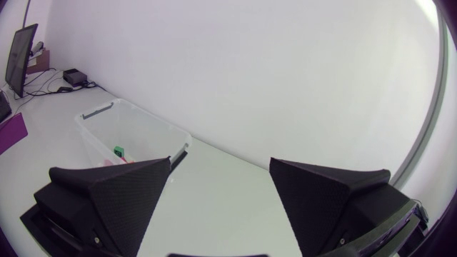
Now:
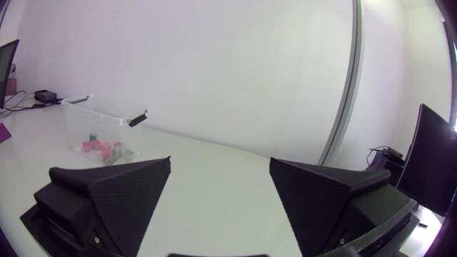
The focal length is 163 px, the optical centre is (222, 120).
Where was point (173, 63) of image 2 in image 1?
[230, 66]
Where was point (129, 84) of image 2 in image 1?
[171, 81]
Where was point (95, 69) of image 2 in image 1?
[130, 56]
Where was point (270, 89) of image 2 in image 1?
[340, 121]
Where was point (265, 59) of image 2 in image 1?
[344, 84]
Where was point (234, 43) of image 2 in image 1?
[312, 54]
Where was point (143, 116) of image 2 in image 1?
[183, 155]
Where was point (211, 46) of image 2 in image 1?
[282, 52]
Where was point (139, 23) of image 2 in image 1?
[187, 6]
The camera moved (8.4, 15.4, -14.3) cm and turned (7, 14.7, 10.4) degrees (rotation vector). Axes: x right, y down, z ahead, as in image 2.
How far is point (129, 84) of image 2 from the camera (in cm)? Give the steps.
In image 1: (171, 81)
Lens distortion: too large to triangulate
Estimated depth ≈ 73.4 cm
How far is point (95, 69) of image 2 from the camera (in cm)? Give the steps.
In image 1: (130, 56)
Lens distortion: too large to triangulate
Estimated depth ≈ 69.8 cm
